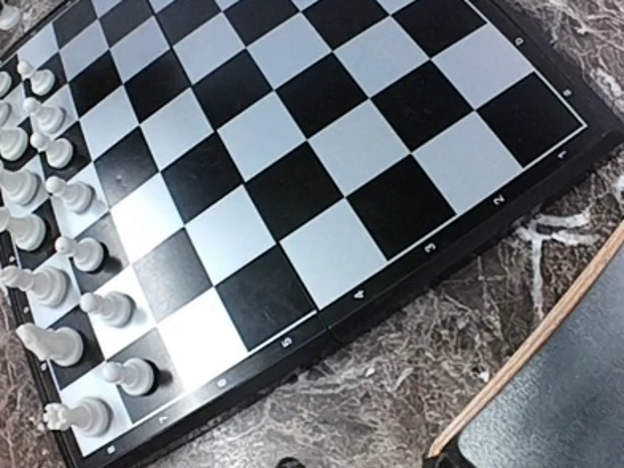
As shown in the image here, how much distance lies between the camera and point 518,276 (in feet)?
0.664

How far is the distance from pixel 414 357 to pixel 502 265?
50 millimetres

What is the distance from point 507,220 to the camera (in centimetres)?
19.4

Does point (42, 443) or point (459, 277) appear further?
point (42, 443)

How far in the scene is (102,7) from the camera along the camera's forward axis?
297mm

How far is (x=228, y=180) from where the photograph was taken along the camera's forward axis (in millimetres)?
233

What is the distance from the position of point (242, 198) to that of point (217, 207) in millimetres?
12

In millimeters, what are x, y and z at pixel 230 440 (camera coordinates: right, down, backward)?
(-36, 87, -219)

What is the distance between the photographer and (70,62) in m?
0.291

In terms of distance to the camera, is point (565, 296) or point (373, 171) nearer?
point (565, 296)

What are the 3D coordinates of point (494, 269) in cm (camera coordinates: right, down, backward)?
(7.1, 1.5, -20.6)

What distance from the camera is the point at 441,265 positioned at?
0.647 feet

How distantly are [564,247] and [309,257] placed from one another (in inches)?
3.97

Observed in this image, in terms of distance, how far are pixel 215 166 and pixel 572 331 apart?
0.163m

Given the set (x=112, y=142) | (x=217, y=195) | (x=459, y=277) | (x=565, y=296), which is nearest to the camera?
(x=565, y=296)

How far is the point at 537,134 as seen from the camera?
198 mm

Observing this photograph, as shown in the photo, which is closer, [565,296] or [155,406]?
[565,296]

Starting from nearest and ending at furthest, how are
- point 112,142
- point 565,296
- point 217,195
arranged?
point 565,296 < point 217,195 < point 112,142

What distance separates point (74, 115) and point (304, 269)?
0.534 feet

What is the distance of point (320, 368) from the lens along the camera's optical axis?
0.708 feet

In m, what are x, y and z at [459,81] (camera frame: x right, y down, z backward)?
(0.060, -0.063, -0.214)

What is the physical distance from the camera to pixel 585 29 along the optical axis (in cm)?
22.0

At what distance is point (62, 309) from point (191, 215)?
0.081 metres
